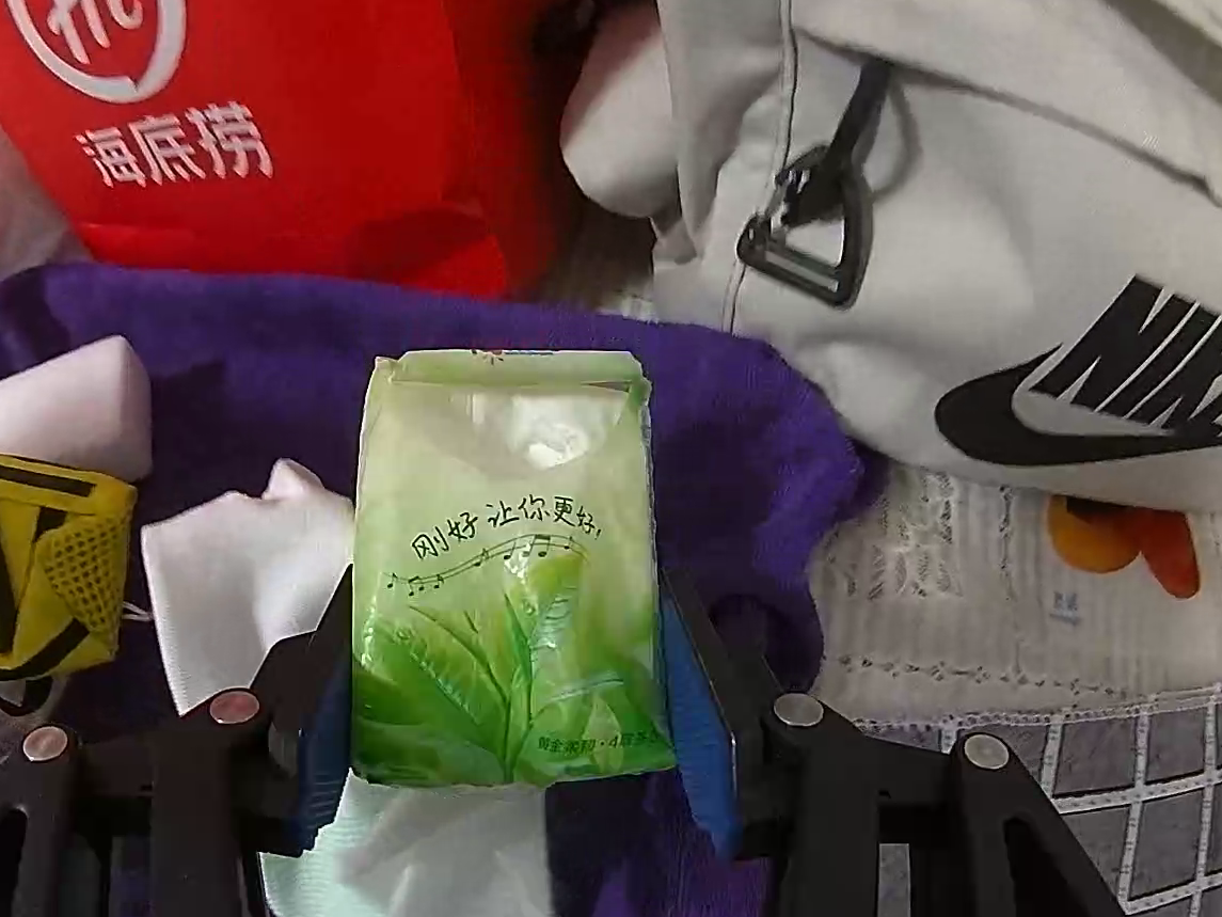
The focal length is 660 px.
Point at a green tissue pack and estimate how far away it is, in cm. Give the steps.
Position in the image: (506, 563)
Edge pixels: (354, 570), (655, 564)
Apparent size = √((655 − 354)² + (570 − 564)²) = 301 px
Real size ≈ 4.8 cm
Distance from the camera = focal length × real size / apparent size = 660 × 4.8 / 301 = 10.5 cm
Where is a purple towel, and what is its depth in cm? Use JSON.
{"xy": [257, 365], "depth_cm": 23.1}
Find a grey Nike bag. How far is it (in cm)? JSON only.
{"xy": [1016, 177], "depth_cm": 10.7}
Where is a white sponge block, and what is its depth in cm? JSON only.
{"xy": [79, 408], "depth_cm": 19.4}
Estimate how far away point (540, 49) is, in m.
0.18
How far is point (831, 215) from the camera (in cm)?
14.2
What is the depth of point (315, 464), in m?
0.21
